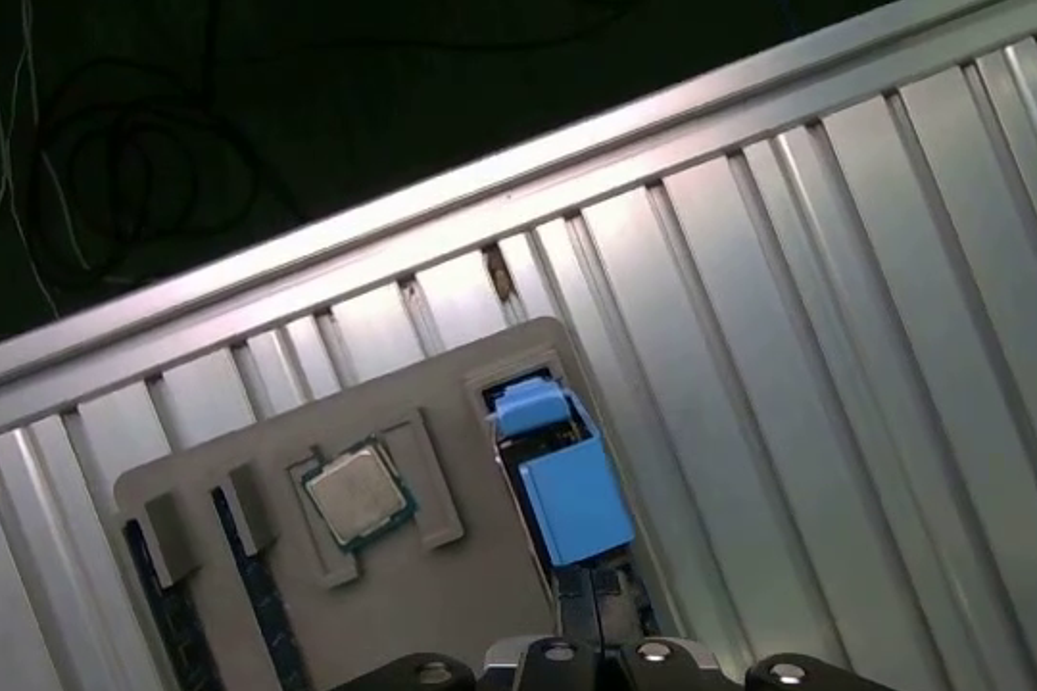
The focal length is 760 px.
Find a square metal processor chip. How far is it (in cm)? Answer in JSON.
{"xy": [358, 492], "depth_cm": 31.4}
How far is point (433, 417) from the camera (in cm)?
32.8
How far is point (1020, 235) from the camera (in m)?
0.349
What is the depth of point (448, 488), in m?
0.326
